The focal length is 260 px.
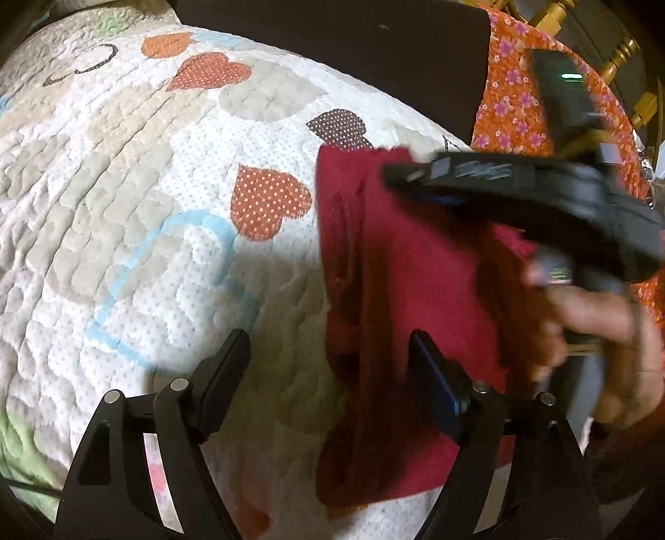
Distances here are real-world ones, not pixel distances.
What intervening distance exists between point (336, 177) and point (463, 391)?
6.19 inches

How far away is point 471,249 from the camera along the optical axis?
0.163 m

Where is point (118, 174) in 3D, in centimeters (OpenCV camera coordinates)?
(-13.8, -6.4, 11.6)

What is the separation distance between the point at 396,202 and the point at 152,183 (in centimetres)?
16.1

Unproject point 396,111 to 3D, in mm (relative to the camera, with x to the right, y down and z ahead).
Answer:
(90, -215, 285)

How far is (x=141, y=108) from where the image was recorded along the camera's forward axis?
0.449ft

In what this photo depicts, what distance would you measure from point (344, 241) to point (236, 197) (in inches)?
2.95

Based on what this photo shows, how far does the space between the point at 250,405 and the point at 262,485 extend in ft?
0.140

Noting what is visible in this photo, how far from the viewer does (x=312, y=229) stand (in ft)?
0.539

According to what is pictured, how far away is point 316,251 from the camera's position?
15.9 centimetres

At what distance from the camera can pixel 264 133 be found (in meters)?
0.182

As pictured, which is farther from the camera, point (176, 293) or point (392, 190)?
point (392, 190)

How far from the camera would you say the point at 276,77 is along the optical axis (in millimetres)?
216

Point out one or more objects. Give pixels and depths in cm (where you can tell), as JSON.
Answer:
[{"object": "quilt", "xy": [137, 199], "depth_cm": 11.9}, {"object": "red garment", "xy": [415, 299]}]

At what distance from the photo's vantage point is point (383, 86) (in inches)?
13.49

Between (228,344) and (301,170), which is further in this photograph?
(301,170)

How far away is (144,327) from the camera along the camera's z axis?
0.321ft
